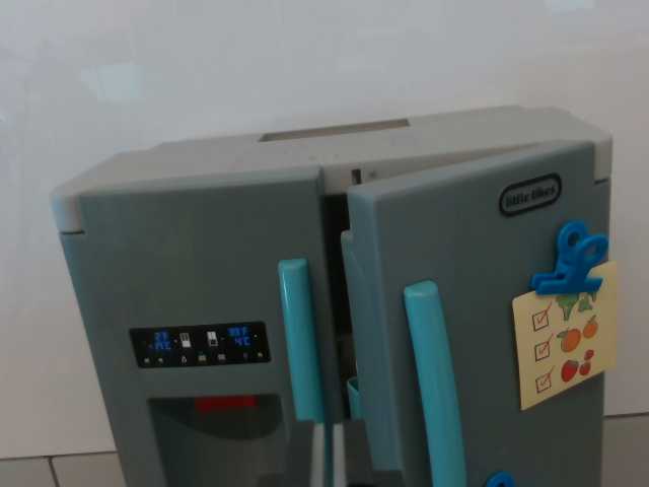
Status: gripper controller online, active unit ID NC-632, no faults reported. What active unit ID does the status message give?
The active unit ID is NC-632.
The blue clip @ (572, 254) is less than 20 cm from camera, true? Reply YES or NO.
NO
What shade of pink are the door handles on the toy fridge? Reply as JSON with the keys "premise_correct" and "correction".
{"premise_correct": false, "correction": "The door handles are teal, not pink."}
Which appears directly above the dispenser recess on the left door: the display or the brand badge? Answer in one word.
Display
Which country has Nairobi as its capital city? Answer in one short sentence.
Nairobi is the capital of Kenya.
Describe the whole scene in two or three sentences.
A grey toy refrigerator with two doors stands in front of a plain, glossy white wall, and its right door is slightly open. The left door has a dark control display above a dispenser recess, while the right door carries a brand badge and a picture list. Both doors have long, upright handles.
